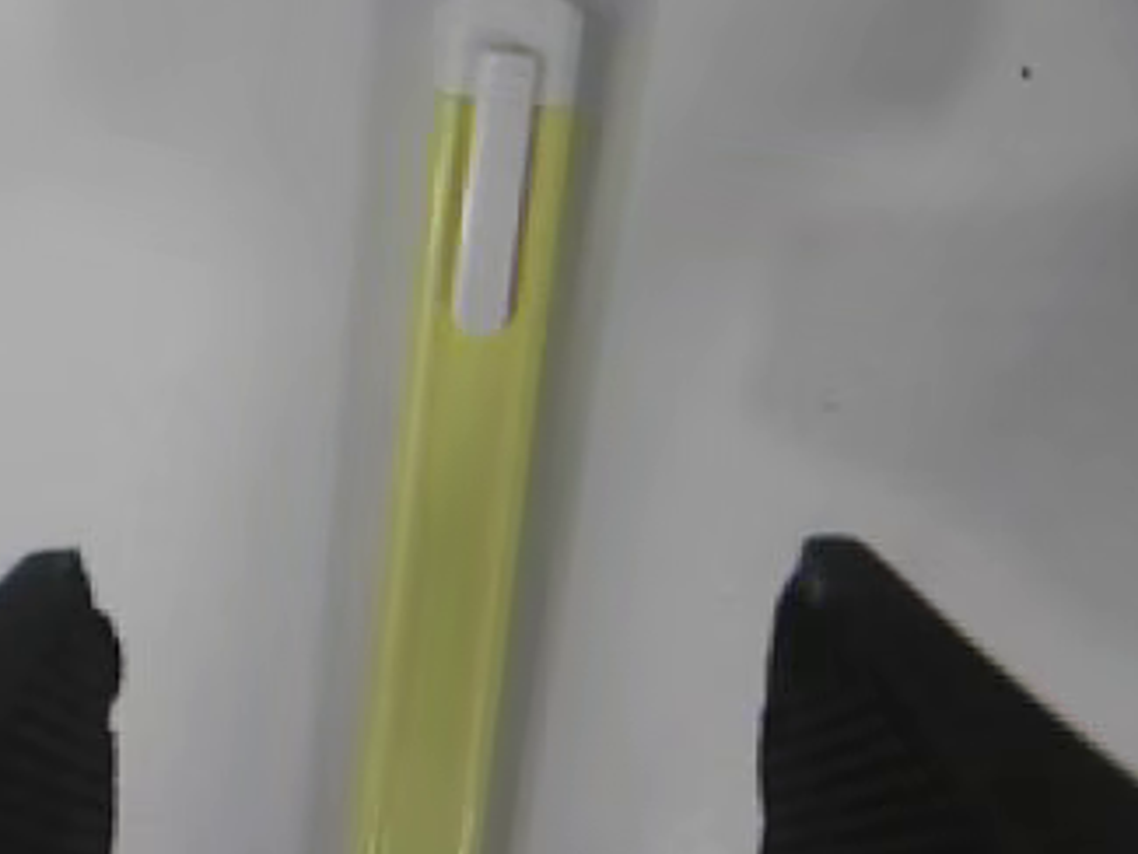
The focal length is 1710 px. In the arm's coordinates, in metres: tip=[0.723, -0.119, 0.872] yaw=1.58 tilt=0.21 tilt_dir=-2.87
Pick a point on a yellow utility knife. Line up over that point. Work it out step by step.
Yellow utility knife: at (467, 582)
Going straight down, the gripper lands at: (447, 345)
Error right in the image ≈ 0.002 m
Error up in the image ≈ -0.027 m
Image right, in the arm's axes = (cos(yaw), sin(yaw)) = (cos(1.58), sin(1.58)) = (-0.009, 1.000)
Image up, in the arm's axes = (-sin(yaw), cos(yaw)) = (-1.000, -0.009)
Move = error right × image right + error up × image up = 0.002 × (-0.009, 1.000) + (-0.027) × (-1.000, -0.009) = (0.027, 0.002) m
Goal = tip + move = (0.723, -0.119) + (0.027, 0.002) = (0.750, -0.117) m
Length of the move = √(0.027² + 0.002²) = 0.027 m
Lined up before the move (within 0.02 m)? 0.027 ≥ 0.02, so no
